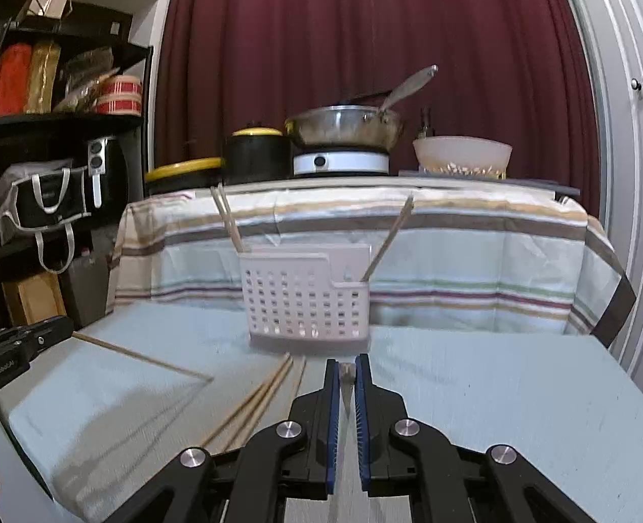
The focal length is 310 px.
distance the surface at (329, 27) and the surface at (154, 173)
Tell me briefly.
Straight line: 0.836 meters.
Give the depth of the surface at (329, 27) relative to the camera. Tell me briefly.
It's 0.957 meters away.
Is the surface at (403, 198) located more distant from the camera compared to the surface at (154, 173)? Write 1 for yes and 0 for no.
0
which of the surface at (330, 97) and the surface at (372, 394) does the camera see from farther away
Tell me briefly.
I'd go with the surface at (330, 97).
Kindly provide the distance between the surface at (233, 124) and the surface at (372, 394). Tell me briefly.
approx 1.280 meters
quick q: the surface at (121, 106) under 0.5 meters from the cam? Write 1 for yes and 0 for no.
0
